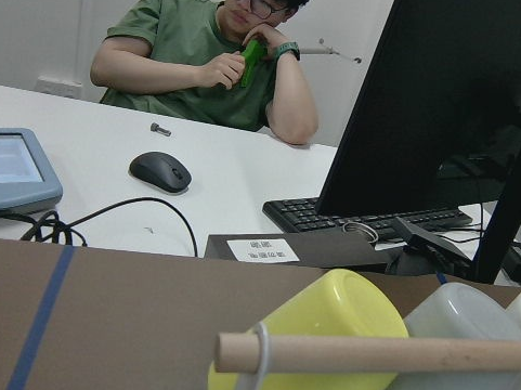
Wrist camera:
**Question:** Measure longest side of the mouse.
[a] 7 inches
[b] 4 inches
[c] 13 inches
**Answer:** b

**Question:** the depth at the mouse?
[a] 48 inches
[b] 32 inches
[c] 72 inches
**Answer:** b

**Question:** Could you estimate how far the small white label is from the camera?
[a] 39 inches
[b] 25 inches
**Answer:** b

